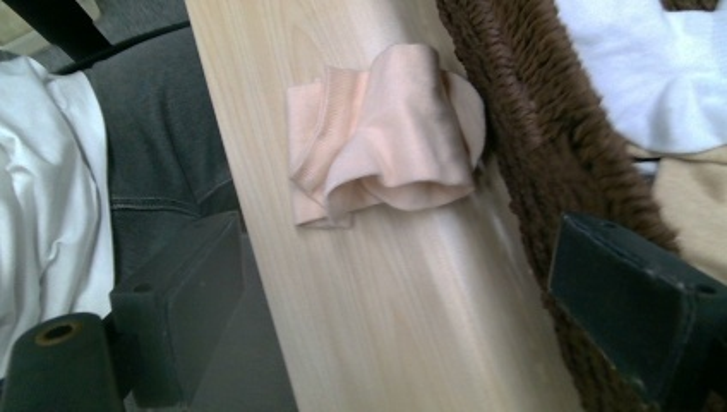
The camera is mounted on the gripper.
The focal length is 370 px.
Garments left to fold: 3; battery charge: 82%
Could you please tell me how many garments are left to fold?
There are 3 garments left to fold.
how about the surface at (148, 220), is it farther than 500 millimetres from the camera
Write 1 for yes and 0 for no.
0
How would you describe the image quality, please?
Slightly soft and grainy.
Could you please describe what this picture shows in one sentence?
A folded peach-coloured piece of fabric lies on a light wooden surface between two dark gripper fingers, with fluffy brown material and other fabrics to the right and dark and white clothing to the left.
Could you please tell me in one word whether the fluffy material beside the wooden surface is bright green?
Brown
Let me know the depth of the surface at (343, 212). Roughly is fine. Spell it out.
Two hundred fourteen millimetres
